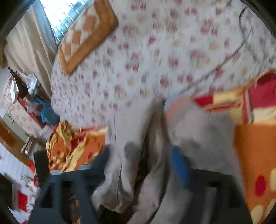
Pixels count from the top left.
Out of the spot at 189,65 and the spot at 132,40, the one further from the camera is the spot at 132,40.
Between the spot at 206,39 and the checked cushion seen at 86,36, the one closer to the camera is the spot at 206,39.
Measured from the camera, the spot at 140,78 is 0.290 m away.
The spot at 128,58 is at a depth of 0.297 m.
